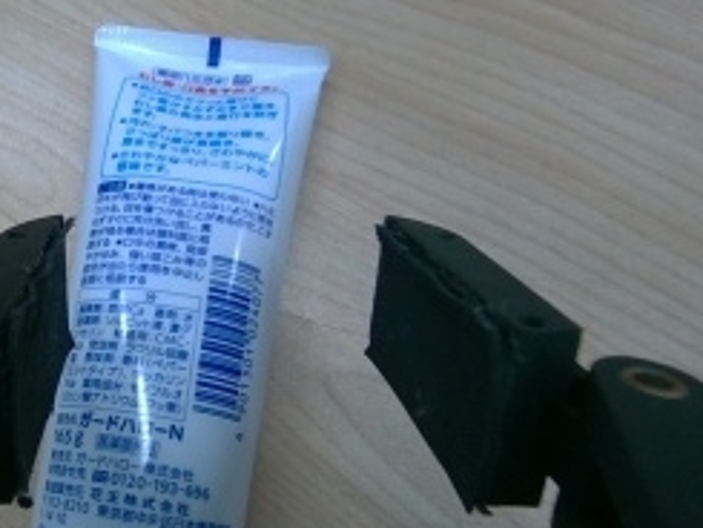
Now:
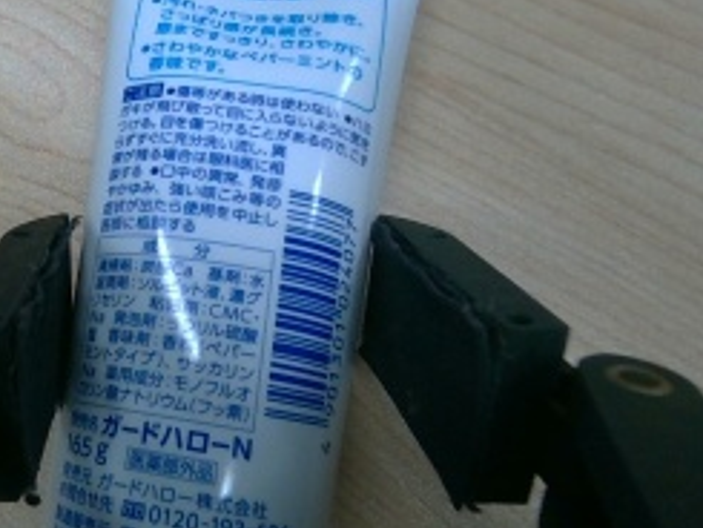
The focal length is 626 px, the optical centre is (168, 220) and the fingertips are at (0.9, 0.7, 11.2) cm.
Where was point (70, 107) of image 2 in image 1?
[59, 196]
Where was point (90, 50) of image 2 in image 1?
[75, 153]
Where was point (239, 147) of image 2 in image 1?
[178, 225]
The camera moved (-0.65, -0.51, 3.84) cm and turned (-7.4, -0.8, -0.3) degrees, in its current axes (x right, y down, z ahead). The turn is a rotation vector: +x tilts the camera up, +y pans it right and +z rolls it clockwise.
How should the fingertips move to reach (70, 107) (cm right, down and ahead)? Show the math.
In image 1: (59, 196)
Lens distortion: small
Without the rotation = (59, 196) rotated by (7.4, 0.8, 0.3) degrees = (67, 114)
Shift in y = 114 - 107 = 7 px, too small to triangulate
Estimated depth ≈ 12.4 cm
Right of the camera = (x - centre x) × depth / focal length = (70 - 168) × 12.4 / 626 = -1.9 cm
Down from the camera = (y - centre y) × depth / focal length = (107 - 220) × 12.4 / 626 = -2.2 cm
From the fingertips = (right, down, depth) - fingertips = (-1.9, -2.2, 12.4) - (0.9, 0.7, 11.2) = (-2.8, -2.9, 1.2) cm
Between the fingers? no
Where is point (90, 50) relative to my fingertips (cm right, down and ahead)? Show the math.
In image 1: (75, 153)
Lens distortion: small, but the point shifts too little to triangulate reliably
Estimated depth ≈ 12.6 cm
Right of the camera = (x - centre x) × depth / focal length = (90 - 168) × 12.6 / 626 = -1.6 cm
Down from the camera = (y - centre y) × depth / focal length = (50 - 220) × 12.6 / 626 = -3.4 cm
From the fingertips = (right, down, depth) - fingertips = (-1.6, -3.4, 12.6) - (0.9, 0.7, 11.2) = (-2.5, -4.1, 1.4) cm
Between the fingers? no
